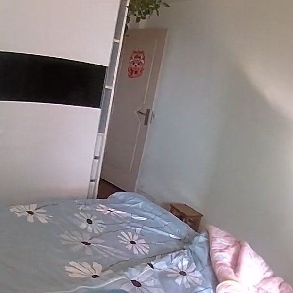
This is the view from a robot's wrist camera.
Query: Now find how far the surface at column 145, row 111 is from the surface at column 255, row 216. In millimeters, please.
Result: 1619 millimeters
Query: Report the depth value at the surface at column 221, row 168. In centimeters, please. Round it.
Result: 257 centimeters
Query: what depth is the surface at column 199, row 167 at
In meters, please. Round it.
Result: 2.73 meters
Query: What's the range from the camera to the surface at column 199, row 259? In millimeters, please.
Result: 1145 millimeters
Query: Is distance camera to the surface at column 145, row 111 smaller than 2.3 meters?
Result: nope
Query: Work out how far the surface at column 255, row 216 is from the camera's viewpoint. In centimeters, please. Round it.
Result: 228 centimeters
